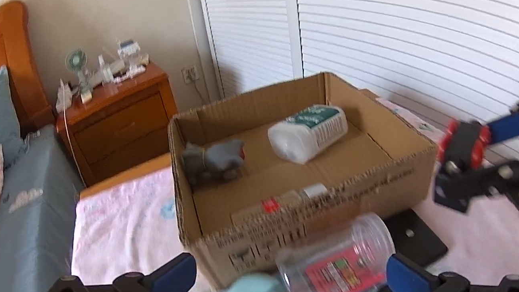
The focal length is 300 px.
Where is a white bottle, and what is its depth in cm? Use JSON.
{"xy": [298, 138], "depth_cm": 33.7}
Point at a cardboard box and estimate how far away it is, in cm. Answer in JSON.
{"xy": [379, 152], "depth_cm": 36.5}
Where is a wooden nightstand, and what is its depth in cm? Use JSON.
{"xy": [118, 131], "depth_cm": 97.7}
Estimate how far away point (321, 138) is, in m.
0.35
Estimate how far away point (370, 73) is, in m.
0.64
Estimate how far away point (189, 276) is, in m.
0.12
